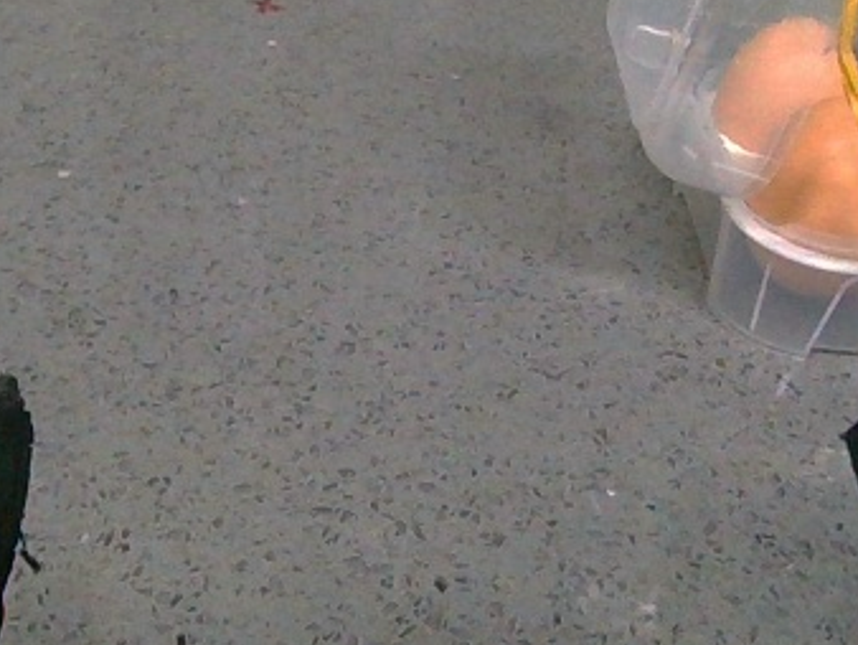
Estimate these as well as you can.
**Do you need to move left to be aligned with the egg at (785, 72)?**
no

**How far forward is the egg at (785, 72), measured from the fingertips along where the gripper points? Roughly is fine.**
~13cm

